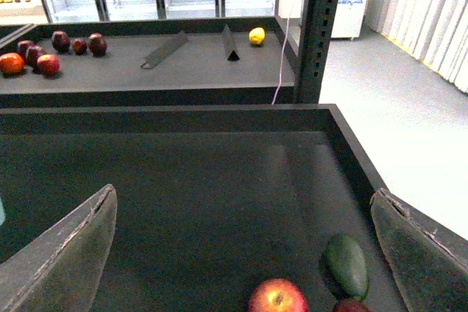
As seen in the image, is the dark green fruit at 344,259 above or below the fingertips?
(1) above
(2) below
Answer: 2
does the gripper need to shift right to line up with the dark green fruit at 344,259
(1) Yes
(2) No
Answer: 1
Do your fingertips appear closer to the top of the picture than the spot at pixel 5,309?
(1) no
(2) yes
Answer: 2
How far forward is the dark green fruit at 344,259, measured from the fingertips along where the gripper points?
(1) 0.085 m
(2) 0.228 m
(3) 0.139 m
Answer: 2
